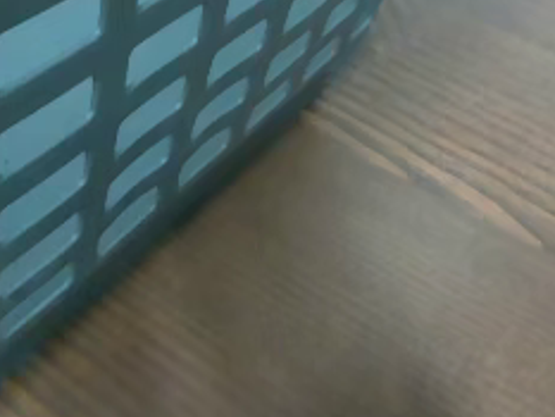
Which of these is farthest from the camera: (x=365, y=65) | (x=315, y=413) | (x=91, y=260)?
(x=365, y=65)

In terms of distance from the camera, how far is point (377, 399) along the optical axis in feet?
0.849

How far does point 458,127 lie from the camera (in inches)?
14.05

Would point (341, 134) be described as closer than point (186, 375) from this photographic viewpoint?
No

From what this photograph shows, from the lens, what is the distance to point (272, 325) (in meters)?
0.270

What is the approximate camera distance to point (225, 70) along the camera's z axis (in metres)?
0.212

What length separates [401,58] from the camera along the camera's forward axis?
1.261 feet

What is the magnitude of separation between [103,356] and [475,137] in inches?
7.69

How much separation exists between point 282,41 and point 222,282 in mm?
92

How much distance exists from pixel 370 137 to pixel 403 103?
0.031 m

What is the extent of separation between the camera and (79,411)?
0.783 feet

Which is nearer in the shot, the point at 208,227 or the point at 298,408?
the point at 298,408

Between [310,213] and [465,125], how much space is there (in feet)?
0.325

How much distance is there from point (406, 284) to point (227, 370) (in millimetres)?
77

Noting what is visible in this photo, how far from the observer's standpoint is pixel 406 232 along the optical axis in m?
0.309

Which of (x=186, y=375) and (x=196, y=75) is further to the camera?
(x=186, y=375)

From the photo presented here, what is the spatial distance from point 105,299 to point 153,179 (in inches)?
2.58

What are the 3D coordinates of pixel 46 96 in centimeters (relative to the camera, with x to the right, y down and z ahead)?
(-4.3, -2.1, 14.1)

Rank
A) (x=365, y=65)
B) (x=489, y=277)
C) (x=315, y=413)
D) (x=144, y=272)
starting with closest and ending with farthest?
1. (x=315, y=413)
2. (x=144, y=272)
3. (x=489, y=277)
4. (x=365, y=65)

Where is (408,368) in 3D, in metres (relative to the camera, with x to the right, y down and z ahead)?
(0.045, 0.054, 0.269)

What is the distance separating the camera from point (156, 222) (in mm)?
258

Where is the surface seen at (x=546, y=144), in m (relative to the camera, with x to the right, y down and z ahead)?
(0.125, -0.030, 0.360)

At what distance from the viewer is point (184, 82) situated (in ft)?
0.643
